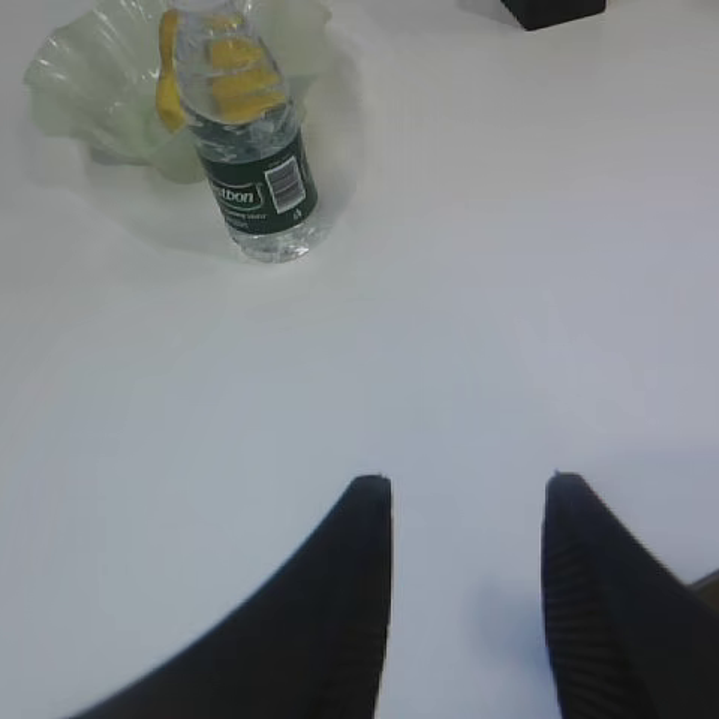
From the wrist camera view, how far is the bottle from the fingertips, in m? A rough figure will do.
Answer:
0.32
